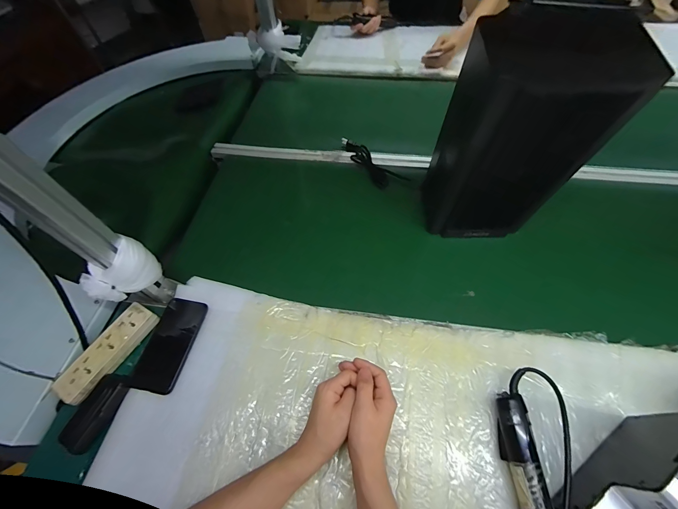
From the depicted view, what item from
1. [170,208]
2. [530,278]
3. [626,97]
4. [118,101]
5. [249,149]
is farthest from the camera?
[118,101]

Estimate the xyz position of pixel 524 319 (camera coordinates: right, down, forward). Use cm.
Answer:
(40.2, 14.0, 64.3)

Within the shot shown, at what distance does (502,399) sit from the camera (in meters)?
0.434

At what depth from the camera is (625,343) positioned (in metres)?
0.498

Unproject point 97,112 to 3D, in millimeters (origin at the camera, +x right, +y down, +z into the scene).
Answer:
(-798, -471, 987)

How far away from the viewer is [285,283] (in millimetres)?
823

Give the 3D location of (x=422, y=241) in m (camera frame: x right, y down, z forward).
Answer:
(0.226, -0.033, 0.798)

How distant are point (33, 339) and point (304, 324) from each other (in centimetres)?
69.8

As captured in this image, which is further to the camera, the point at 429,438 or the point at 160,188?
the point at 160,188

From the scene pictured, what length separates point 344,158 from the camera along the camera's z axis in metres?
0.784

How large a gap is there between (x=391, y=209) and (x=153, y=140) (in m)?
0.695

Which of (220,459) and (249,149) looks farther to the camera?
(249,149)

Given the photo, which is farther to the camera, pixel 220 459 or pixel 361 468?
pixel 220 459

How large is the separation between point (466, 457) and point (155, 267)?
562mm

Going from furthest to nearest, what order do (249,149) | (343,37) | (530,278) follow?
(343,37), (249,149), (530,278)

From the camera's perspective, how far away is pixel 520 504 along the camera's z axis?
37.9 cm

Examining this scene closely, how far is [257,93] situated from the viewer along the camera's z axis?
1.015 m

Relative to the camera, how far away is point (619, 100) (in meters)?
0.341

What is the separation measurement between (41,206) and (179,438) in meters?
0.375

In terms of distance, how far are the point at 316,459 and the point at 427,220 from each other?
0.489 meters

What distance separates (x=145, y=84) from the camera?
3.488ft

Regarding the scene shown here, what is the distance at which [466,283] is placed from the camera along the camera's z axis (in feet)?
2.446

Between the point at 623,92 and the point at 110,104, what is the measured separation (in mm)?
1327
